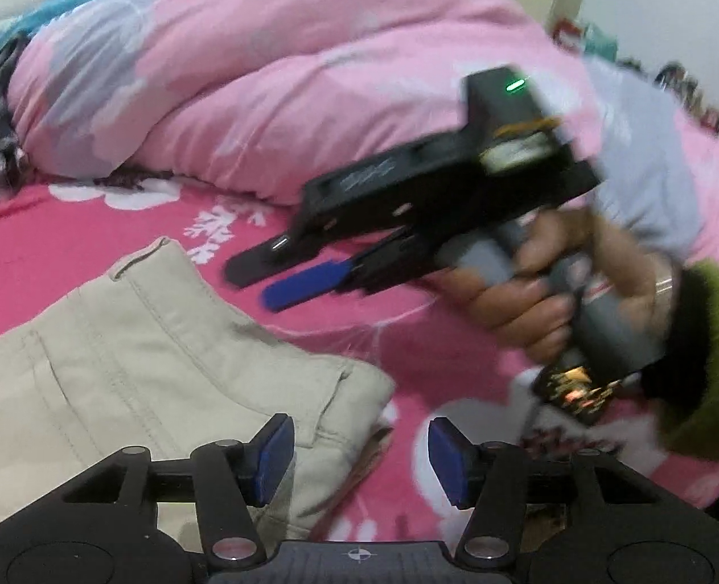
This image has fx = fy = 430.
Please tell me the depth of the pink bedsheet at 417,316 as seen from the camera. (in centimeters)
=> I'd say 35.2 cm.
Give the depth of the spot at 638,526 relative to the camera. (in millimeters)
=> 54 mm.
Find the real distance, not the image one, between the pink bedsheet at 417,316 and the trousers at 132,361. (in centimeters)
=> Close to 22.6 cm.
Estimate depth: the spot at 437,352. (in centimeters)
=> About 32.7 cm from the camera.
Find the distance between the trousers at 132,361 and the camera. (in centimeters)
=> It's 20.6 cm away.
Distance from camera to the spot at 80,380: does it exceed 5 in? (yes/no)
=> yes
